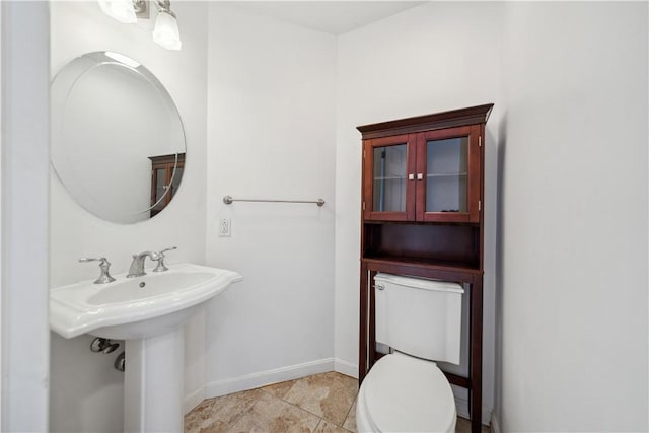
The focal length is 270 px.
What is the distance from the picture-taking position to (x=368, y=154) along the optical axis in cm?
156

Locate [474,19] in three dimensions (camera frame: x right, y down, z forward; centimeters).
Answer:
(84, -111, 151)

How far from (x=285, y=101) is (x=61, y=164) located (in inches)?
47.9

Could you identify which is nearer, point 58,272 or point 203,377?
point 58,272

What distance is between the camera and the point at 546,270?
717mm

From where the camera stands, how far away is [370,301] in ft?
5.23

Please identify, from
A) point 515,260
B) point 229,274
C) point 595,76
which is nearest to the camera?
point 595,76

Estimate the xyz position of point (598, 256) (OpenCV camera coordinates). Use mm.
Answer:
(498, 72, 485)

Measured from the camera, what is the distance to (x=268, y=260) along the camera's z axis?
1.76m

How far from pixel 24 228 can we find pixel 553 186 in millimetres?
1057

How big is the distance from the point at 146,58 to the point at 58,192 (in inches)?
30.2

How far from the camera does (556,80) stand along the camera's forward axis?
0.67 meters

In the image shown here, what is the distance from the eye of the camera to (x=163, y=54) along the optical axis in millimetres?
1401

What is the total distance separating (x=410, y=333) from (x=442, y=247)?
0.52m

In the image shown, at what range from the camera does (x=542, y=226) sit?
75 cm

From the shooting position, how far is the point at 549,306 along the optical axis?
688 mm

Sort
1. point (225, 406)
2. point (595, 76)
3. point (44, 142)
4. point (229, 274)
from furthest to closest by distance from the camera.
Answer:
point (225, 406) → point (229, 274) → point (595, 76) → point (44, 142)

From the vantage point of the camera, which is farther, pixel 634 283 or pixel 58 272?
pixel 58 272

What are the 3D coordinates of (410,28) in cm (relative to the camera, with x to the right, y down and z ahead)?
(55, -119, 170)

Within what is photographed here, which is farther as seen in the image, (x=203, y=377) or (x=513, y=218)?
(x=203, y=377)

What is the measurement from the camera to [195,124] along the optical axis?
1.54m

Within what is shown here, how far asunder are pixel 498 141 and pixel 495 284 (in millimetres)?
770

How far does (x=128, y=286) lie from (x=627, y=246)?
1525mm
